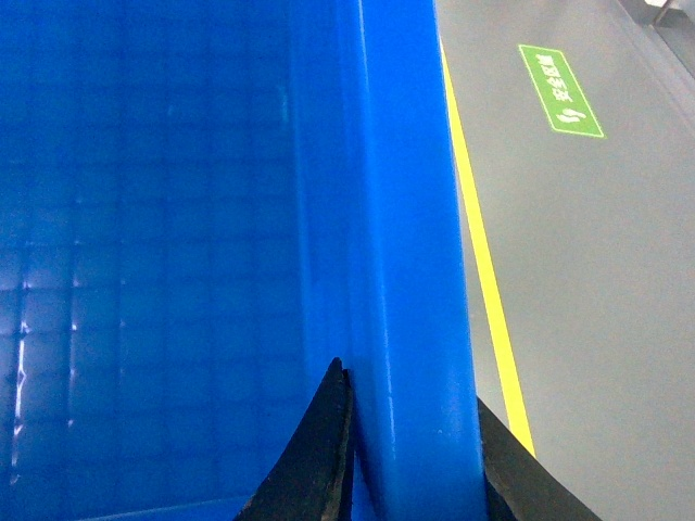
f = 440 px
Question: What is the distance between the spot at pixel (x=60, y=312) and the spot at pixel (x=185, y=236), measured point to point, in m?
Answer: I get 0.070 metres.

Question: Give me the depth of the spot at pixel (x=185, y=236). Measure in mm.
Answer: Its depth is about 222 millimetres.

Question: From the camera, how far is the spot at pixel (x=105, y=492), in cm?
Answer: I'd estimate 19.5 centimetres.

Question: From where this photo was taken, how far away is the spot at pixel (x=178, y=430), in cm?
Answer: Around 20.5 centimetres.

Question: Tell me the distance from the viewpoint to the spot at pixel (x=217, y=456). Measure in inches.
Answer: I'd estimate 8.0 inches.

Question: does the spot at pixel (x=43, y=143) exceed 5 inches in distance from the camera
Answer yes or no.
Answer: yes

